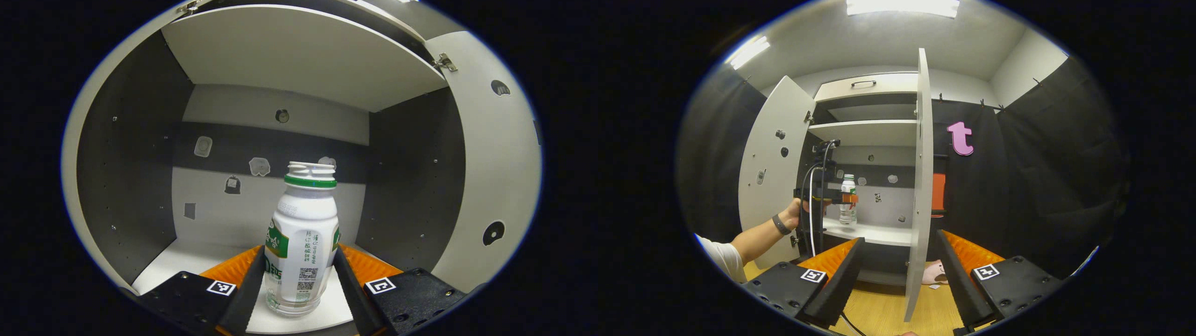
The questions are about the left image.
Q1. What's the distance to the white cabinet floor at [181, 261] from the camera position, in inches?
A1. Looks like 7.8 inches.

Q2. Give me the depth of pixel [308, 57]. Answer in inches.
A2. It's roughly 8.1 inches from the lens.

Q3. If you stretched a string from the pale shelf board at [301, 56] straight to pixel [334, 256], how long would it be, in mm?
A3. They're about 307 millimetres apart.

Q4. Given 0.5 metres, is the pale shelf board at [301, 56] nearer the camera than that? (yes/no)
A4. Yes.

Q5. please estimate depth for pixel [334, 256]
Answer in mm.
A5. 110 millimetres, roughly.

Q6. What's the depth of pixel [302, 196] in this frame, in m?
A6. Pixel [302, 196] sits about 0.100 metres away.

